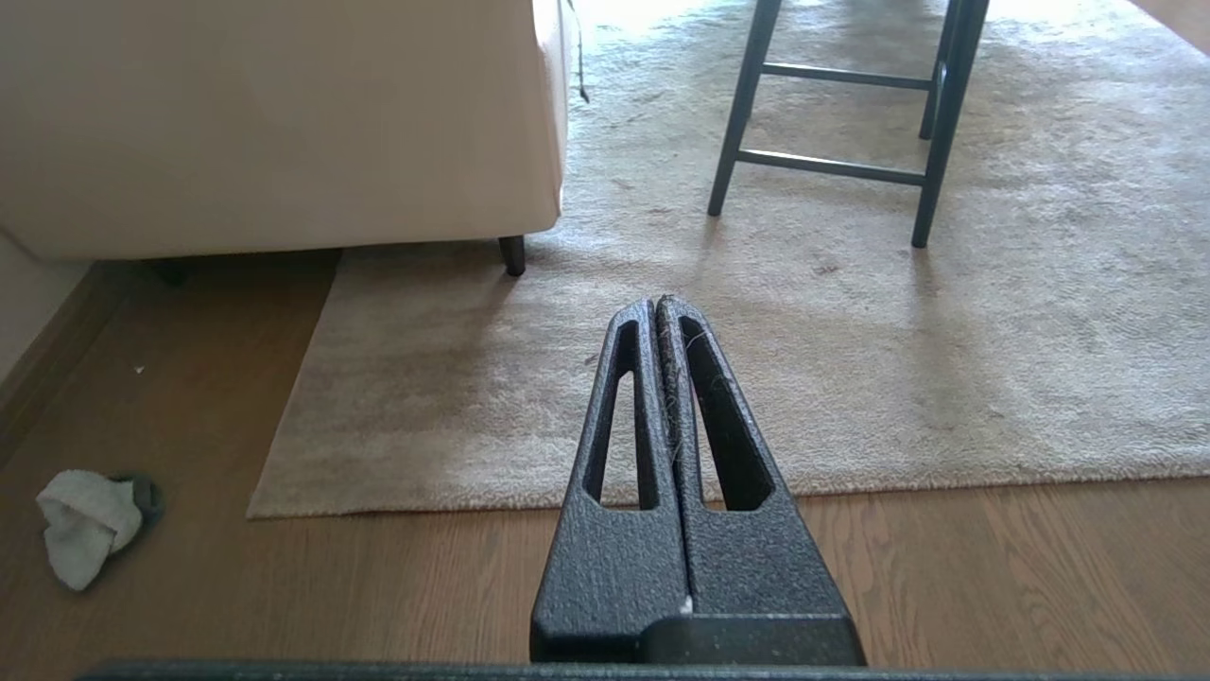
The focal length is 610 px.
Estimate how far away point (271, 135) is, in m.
0.804
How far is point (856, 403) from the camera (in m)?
0.883
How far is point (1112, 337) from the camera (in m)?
0.941
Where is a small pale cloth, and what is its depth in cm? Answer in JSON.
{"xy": [86, 502], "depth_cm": 77.5}
